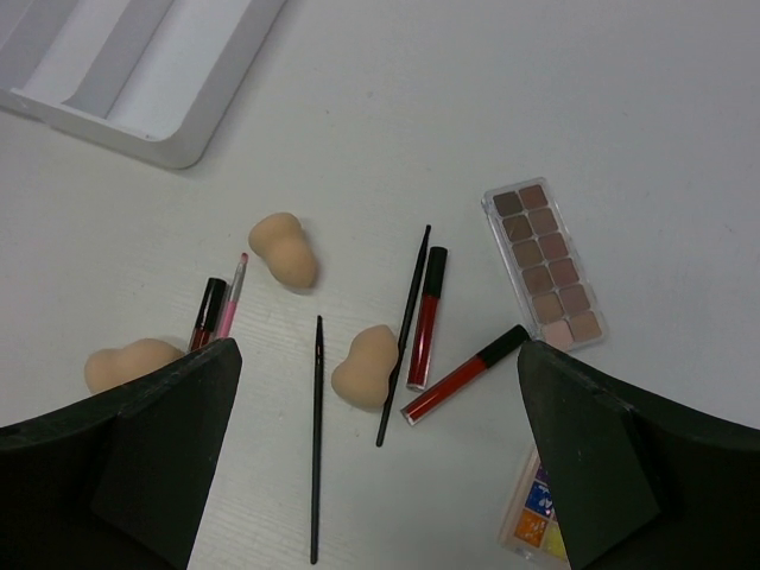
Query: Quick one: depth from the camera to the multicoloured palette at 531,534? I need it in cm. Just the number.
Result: 29.5
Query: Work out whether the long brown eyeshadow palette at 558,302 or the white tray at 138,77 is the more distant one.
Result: white tray
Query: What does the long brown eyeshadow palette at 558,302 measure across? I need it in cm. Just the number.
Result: 5.4
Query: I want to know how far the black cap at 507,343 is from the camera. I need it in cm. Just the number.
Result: 32.0
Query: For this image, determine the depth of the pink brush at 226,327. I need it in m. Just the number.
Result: 0.333
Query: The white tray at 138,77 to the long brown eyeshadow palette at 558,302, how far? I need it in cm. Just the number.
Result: 38.3
